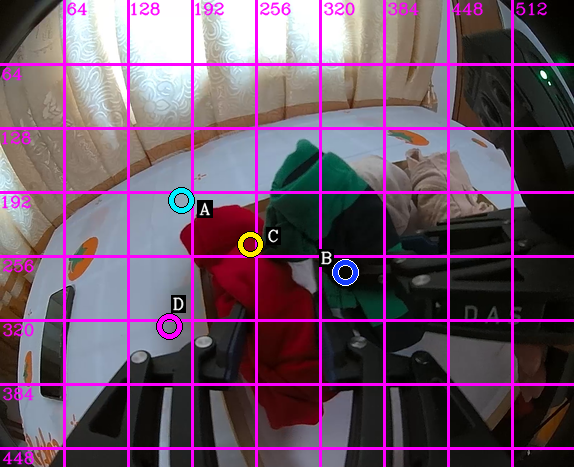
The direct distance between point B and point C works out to 56mm.
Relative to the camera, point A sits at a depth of 287mm.
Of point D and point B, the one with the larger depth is point D.
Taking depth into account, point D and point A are 189mm apart.
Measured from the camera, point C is 126mm away.
